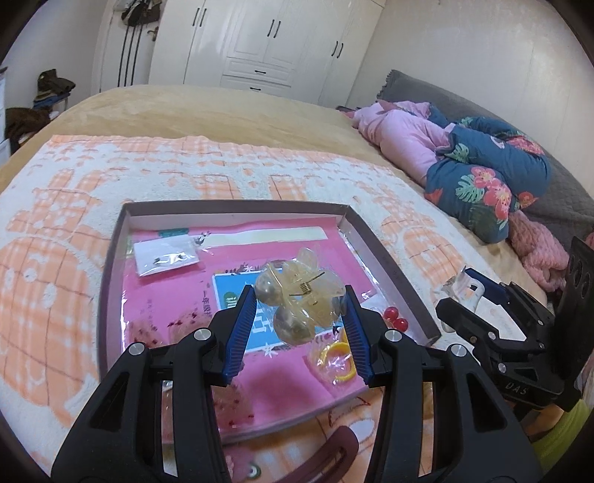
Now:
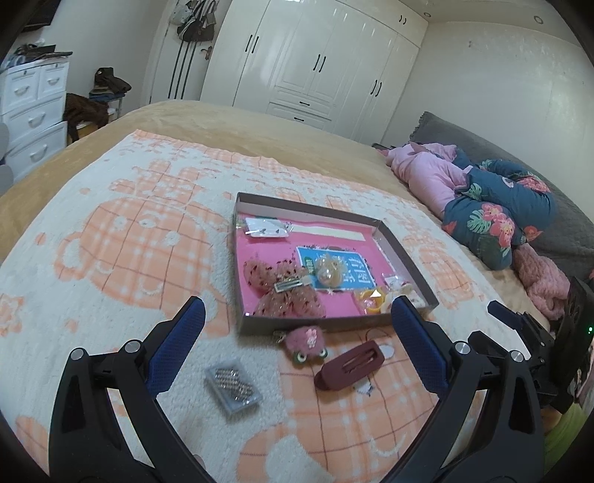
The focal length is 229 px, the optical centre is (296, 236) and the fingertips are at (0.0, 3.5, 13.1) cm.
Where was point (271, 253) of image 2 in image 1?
[171, 298]
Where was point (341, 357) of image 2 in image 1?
[292, 476]
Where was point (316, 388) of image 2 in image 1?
out of view
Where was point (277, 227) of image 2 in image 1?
[179, 251]
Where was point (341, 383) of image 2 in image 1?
out of view
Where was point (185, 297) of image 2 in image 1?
[68, 388]
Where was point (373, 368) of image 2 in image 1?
[344, 470]
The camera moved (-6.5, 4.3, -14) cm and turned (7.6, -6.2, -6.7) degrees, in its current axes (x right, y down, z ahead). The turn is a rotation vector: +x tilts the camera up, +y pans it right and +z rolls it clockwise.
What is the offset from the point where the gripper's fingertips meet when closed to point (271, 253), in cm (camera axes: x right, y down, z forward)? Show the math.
Same point in image 1: (171, 298)
Lens distortion: too large to triangulate
Estimated depth ~ 32.2 cm
Right of the camera = (x - centre x) * depth / focal length = (271 - 296) * 32.2 / 229 = -3.5 cm
Down from the camera = (y - centre y) * depth / focal length = (253 - 236) * 32.2 / 229 = 2.4 cm
Offset = (right, down, depth) - fingertips = (-3.5, 2.4, 32.2) - (0.0, 3.5, 13.1) = (-3.5, -1.1, 19.1) cm
Between the fingers? no
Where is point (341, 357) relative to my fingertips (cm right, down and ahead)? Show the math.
Same point in image 1: (292, 476)
Lens distortion: too large to triangulate
Estimated depth ~ 19.8 cm
Right of the camera ~ 4.4 cm
Down from the camera ~ 11.8 cm
Offset = (right, down, depth) - fingertips = (4.4, 11.8, 19.8) - (0.0, 3.5, 13.1) = (4.4, 8.3, 6.7) cm
Between the fingers? no
